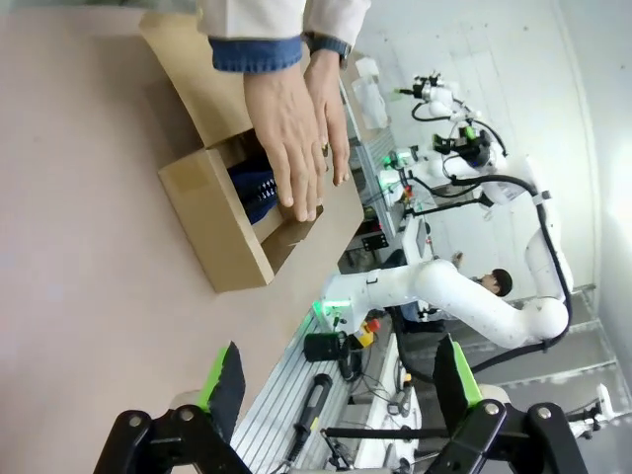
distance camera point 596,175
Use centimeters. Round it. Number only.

268

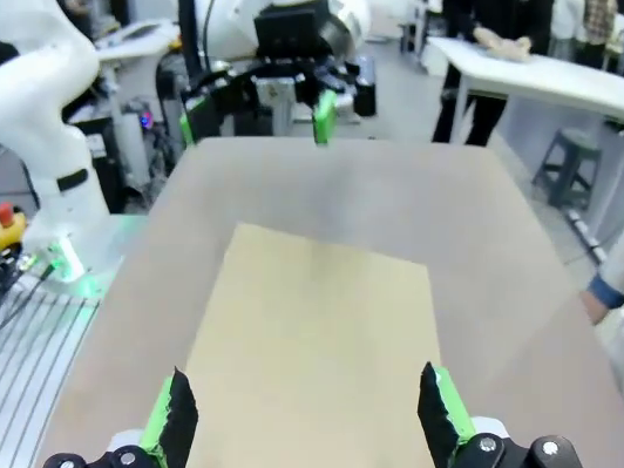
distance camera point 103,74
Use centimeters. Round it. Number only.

198

